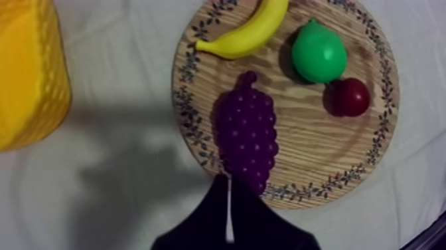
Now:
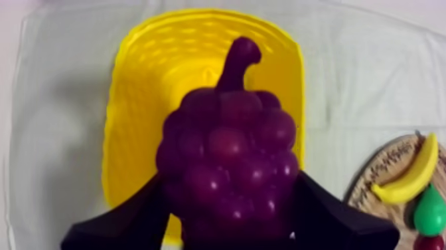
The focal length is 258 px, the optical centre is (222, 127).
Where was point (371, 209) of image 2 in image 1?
[215, 72]
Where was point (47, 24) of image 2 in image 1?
out of view
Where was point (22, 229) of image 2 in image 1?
out of view
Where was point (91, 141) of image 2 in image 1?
out of view
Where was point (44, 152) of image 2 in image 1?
out of view
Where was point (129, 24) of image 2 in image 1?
out of view
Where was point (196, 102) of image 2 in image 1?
moved
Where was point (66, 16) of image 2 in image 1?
out of view
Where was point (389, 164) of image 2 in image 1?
[221, 15]
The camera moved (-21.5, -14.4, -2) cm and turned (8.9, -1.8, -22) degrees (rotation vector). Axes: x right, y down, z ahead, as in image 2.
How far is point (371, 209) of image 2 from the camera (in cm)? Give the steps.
In image 1: (215, 72)
Lens distortion: too large to triangulate
Depth by eye ≈ 34.0 cm
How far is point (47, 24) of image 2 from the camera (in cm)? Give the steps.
In image 1: out of view, so can't triangulate
Depth by eye ≈ 35.1 cm
